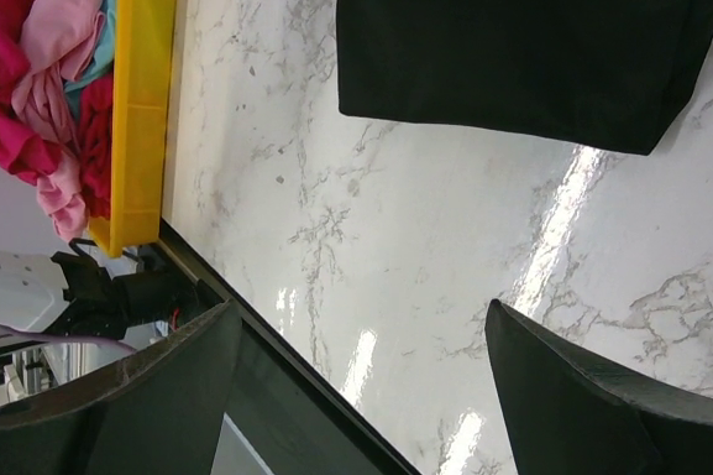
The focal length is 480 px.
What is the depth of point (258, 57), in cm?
42.9
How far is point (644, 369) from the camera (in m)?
0.238
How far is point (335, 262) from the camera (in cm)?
39.1
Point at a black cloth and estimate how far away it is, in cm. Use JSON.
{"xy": [580, 46], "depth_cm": 21.9}
